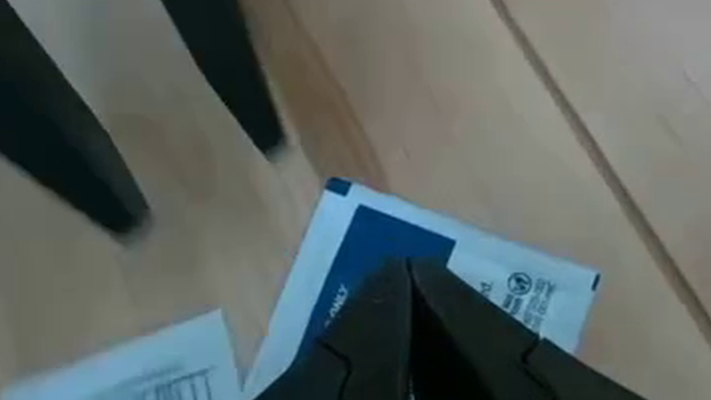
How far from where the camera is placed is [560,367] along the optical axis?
0.07 meters

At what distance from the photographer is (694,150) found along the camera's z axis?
9.8 cm

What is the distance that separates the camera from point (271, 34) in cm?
12.1

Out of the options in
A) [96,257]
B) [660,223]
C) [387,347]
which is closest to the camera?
[387,347]

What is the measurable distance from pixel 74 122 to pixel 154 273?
3.7cm

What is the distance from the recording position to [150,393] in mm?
114

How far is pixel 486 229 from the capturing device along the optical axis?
104 millimetres

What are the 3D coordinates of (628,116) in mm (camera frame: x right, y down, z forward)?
(43, -13, 101)

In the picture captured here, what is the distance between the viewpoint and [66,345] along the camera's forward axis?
0.12 meters

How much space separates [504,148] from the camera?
106 millimetres

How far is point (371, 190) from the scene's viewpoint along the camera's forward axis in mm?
110

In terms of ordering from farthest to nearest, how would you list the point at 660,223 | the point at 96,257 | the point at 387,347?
1. the point at 96,257
2. the point at 660,223
3. the point at 387,347

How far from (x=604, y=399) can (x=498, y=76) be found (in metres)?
0.06

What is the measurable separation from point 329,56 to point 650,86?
54 millimetres

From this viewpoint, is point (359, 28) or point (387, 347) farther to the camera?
point (359, 28)

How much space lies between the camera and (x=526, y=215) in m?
0.10

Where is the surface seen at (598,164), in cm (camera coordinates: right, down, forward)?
(3.8, -0.6, 10.1)

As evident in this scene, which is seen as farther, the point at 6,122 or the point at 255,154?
the point at 255,154

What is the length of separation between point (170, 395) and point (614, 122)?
87mm

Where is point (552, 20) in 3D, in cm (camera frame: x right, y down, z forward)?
(3.3, -3.0, 10.7)

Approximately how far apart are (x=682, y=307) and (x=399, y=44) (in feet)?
0.20
